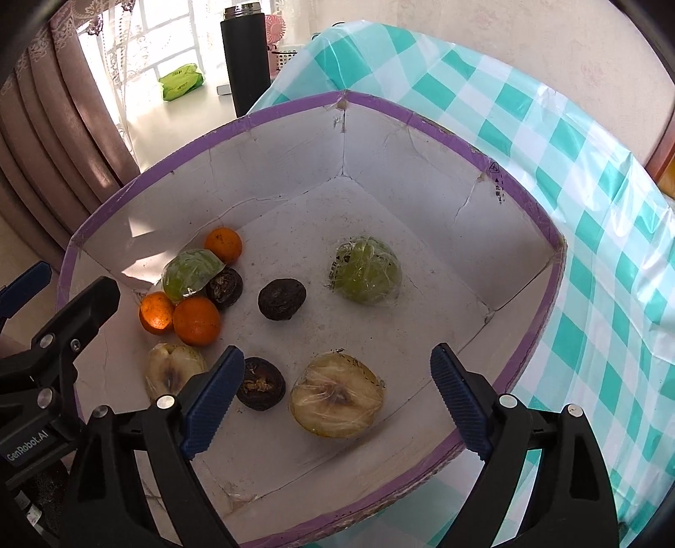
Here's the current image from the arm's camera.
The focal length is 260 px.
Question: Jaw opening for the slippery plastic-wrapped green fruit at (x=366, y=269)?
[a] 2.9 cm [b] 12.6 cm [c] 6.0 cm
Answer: c

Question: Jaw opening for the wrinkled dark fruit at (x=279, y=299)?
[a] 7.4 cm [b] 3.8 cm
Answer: b

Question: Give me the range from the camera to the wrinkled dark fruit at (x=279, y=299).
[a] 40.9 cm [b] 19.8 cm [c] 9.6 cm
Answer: b

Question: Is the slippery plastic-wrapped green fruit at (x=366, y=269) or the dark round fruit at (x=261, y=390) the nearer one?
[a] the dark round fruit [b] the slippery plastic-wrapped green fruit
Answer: a

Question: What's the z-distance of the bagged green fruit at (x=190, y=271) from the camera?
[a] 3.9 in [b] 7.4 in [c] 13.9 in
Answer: b

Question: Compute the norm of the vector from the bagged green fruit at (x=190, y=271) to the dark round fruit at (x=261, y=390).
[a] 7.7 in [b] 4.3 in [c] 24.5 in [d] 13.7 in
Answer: b

